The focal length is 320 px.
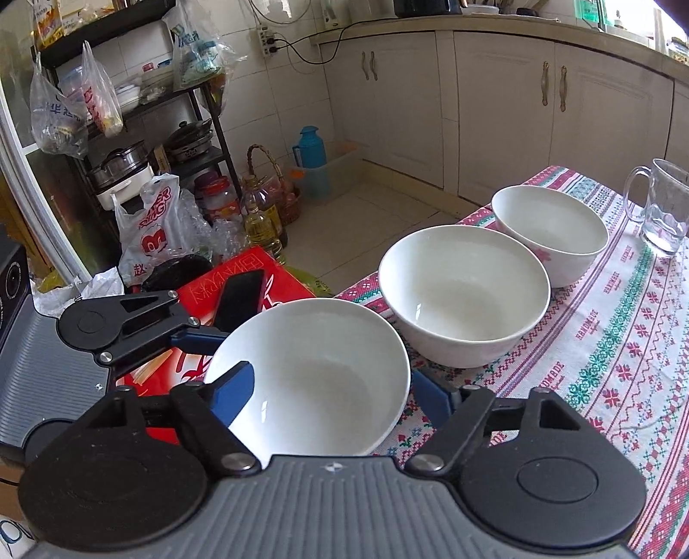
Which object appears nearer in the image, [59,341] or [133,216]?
[59,341]

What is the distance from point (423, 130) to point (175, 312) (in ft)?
4.21

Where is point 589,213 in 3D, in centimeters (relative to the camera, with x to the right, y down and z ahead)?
(23.0, -7.5, 21.4)

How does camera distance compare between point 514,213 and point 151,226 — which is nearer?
point 514,213

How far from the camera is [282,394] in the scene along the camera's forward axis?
6.39 inches

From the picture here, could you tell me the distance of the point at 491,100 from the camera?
81.9cm

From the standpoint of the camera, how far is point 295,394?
16.2 cm

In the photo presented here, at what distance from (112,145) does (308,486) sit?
5.181 ft

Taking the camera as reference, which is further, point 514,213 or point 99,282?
point 99,282

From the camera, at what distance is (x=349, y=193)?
1.56 meters

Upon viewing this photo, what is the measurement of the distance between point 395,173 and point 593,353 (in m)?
1.42

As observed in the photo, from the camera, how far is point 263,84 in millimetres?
1285

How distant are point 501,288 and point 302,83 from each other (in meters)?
1.61

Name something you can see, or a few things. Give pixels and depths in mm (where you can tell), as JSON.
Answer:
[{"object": "red box", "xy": [203, 297], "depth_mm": 523}, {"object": "glass mug", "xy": [659, 207]}]

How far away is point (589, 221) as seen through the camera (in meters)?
0.21

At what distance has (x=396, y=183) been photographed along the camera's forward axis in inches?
58.02

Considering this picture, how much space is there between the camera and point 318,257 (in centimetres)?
124.2

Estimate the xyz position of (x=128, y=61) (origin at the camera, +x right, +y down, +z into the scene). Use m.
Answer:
(-0.881, -1.011, 0.884)
